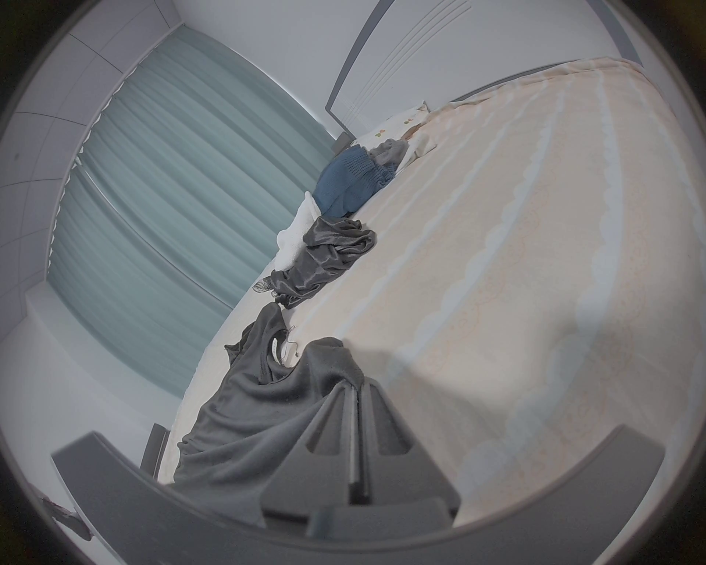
Q1. closer to camera: the surface at (x=418, y=420) or the surface at (x=375, y=110)?
A. the surface at (x=418, y=420)
B. the surface at (x=375, y=110)
A1. A

Q2. Report the point-to-point distance between the surface at (x=283, y=223) and the surface at (x=375, y=110).
A. 25.4 inches
B. 70.3 inches
C. 42.2 inches
D. 15.2 inches
A2. C

Q3. Is the surface at (x=364, y=238) at less than 20 inches from the camera?
A. No
B. Yes
A3. B

Q4. Range to the surface at (x=283, y=223)?
A. 58.4 inches
B. 20.6 inches
C. 34.7 inches
A4. A

Q5. What's the camera depth reading for the surface at (x=355, y=320)?
A. 3.3 inches
B. 33.0 inches
C. 7.1 inches
D. 15.3 inches
A5. C

